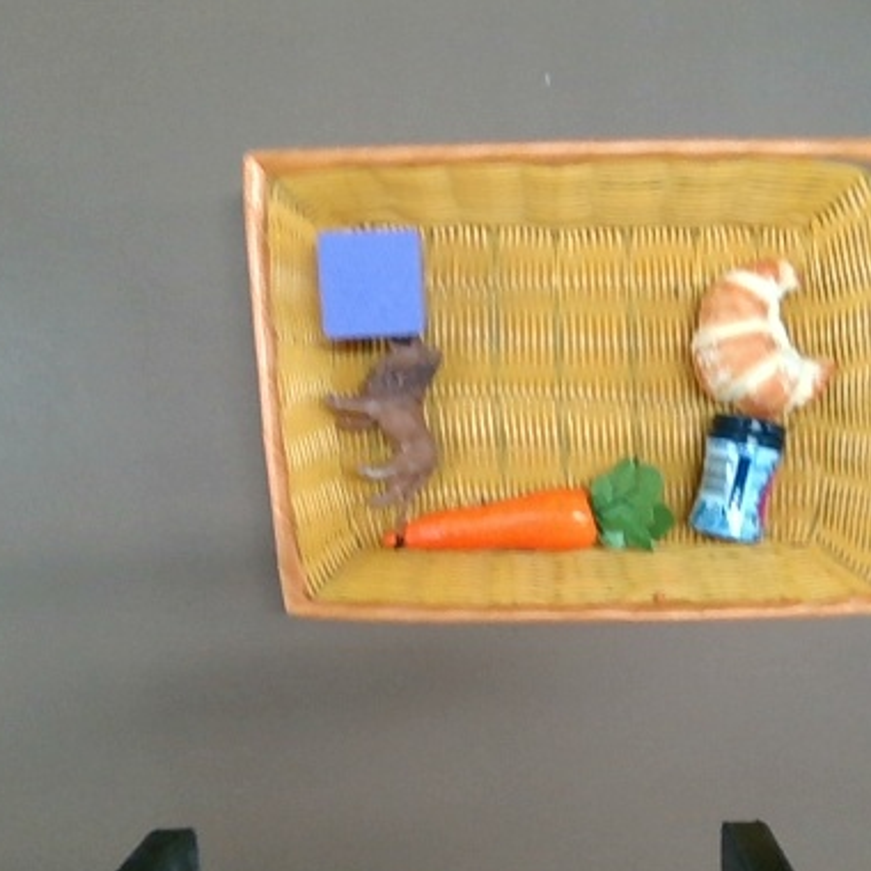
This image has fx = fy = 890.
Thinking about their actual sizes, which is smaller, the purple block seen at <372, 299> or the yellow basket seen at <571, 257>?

The purple block

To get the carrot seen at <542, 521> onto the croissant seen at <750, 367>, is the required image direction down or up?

Up

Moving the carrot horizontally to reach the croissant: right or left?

Right

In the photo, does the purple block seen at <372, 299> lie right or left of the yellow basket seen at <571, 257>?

Left

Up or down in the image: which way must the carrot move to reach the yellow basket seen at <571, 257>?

Up

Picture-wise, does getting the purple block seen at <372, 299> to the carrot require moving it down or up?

Down

